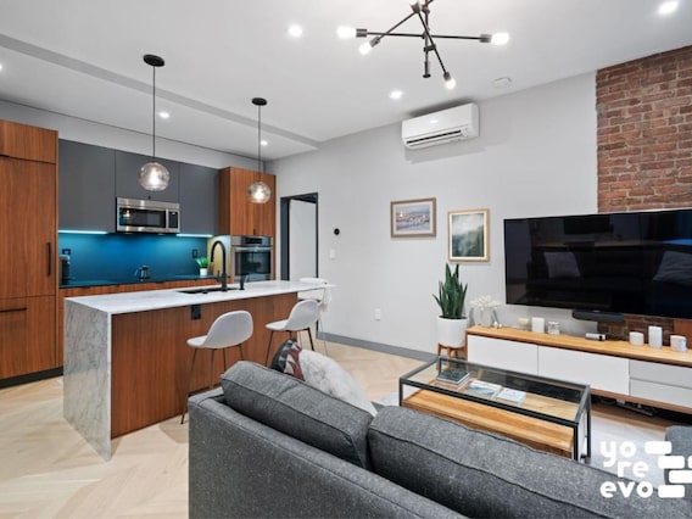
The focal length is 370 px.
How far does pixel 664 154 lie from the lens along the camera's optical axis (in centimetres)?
283

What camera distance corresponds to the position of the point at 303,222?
6.38 m

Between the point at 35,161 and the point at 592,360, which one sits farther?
the point at 35,161

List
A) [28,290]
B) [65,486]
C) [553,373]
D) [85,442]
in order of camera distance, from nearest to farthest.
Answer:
[65,486] < [85,442] < [553,373] < [28,290]

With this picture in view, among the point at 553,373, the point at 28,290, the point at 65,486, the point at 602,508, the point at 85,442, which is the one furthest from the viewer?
the point at 28,290

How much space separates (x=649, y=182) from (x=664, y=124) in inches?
17.7

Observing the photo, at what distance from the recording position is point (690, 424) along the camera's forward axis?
2.64m

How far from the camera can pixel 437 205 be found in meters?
4.05

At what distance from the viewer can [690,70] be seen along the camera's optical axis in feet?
9.02

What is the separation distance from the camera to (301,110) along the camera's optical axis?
13.3ft

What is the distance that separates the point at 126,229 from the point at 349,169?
9.18ft

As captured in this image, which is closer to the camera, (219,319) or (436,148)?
(219,319)

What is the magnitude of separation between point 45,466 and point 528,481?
2662mm

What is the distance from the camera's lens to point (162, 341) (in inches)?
108

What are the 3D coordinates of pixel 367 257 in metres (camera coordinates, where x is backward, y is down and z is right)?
(-4.71, -0.02, 0.28)

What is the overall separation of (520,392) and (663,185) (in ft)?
6.98

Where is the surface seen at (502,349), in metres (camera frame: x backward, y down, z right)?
(-3.18, 0.78, 1.37)

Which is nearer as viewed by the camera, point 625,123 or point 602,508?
point 602,508

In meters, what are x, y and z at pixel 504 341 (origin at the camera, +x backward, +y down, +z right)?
(-3.18, 0.72, 1.39)

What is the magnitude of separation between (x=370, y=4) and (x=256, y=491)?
2644 millimetres

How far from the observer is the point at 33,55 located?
109 inches

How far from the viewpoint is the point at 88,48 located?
9.15 ft

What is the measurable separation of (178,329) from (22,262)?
185 centimetres
